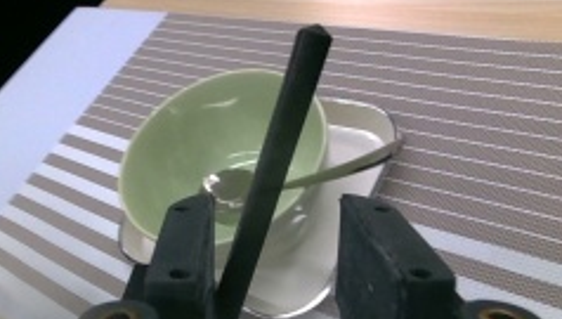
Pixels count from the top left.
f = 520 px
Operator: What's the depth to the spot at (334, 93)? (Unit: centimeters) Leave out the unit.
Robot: 37.5
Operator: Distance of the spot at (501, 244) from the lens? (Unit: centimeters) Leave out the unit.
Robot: 27.1
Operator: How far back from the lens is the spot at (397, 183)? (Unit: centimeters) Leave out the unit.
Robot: 31.2
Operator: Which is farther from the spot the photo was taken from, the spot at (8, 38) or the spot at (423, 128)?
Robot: spot at (8, 38)
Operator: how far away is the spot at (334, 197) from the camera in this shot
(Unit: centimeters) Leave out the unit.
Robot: 31.5
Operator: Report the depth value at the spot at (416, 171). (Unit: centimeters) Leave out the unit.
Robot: 31.4
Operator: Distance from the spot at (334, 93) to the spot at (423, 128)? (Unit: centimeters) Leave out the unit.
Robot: 7.2
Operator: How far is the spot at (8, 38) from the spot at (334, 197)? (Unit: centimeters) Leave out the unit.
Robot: 120.2
